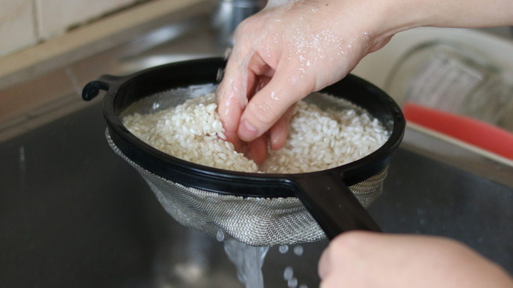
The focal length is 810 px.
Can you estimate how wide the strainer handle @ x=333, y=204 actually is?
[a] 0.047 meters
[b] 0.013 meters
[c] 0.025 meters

[c]

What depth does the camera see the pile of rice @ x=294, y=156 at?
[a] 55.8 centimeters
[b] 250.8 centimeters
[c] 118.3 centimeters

[a]

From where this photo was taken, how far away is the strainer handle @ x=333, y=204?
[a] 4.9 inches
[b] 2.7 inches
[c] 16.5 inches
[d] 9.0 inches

[c]

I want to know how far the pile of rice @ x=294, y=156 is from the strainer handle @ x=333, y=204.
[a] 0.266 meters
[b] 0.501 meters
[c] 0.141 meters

[c]

